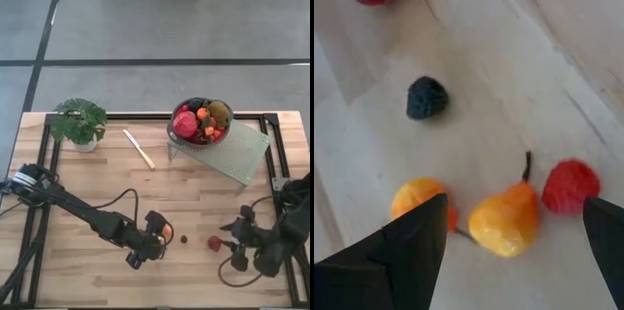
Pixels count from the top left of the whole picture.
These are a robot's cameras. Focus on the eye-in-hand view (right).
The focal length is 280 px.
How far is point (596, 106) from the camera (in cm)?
13.8
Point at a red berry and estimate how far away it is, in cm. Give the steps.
Location: (570, 184)
Opposite edges: (548, 209), (590, 167)
Size in the image = sqrt((590 - 548)^2 + (209 - 167)^2) = 59 px
Physical size: about 2.6 cm
Depth = focal length * physical size / size in the image = 280 * 2.6 / 59 = 12.3 cm
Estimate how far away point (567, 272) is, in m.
0.131
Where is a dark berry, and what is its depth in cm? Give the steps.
Location: (425, 98)
Opposite edges: (427, 76), (427, 119)
Size in the image = 119 - 76 = 43 px
Physical size: about 2.4 cm
Depth = focal length * physical size / size in the image = 280 * 2.4 / 43 = 15.6 cm
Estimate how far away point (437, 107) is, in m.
0.159
